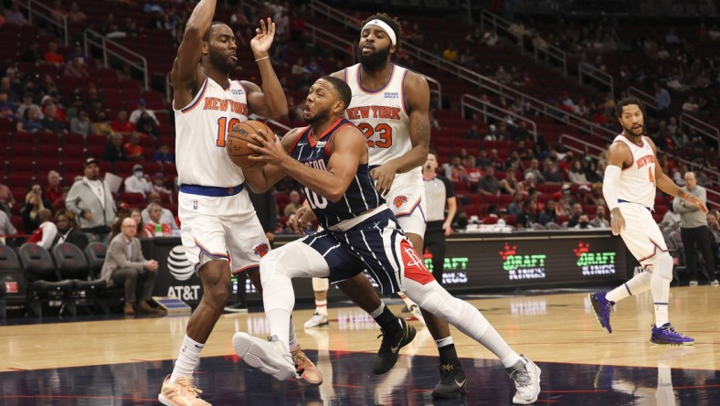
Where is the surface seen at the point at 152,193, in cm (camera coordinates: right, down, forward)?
(-312, -14, 1484)

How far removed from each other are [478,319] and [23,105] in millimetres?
13214

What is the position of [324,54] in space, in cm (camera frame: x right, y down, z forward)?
(-87, -368, 2452)

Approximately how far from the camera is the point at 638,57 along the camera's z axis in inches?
1291

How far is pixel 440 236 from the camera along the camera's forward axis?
39.6 feet

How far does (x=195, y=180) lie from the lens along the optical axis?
5484 millimetres

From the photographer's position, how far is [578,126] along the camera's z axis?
26.5 metres

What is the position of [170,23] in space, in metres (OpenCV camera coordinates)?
(-4.32, -4.09, 22.53)

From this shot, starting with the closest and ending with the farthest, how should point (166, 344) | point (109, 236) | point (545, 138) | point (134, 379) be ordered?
1. point (134, 379)
2. point (166, 344)
3. point (109, 236)
4. point (545, 138)

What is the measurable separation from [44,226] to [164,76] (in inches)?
316

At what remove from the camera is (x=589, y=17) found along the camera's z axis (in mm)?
34844

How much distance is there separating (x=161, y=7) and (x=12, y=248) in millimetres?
11554

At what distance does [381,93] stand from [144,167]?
11093 mm

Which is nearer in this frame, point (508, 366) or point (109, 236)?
point (508, 366)

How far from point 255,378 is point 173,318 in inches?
232

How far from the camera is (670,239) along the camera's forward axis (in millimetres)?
19094

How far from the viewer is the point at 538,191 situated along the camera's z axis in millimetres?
21297

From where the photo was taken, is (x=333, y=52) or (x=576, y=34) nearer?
(x=333, y=52)

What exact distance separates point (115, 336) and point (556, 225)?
10.6 metres

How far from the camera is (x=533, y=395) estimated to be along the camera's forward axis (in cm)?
487

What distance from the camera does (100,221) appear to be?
13.6 metres

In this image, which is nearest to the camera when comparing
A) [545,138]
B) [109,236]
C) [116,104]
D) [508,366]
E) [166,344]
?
[508,366]

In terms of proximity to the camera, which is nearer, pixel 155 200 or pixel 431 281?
pixel 431 281
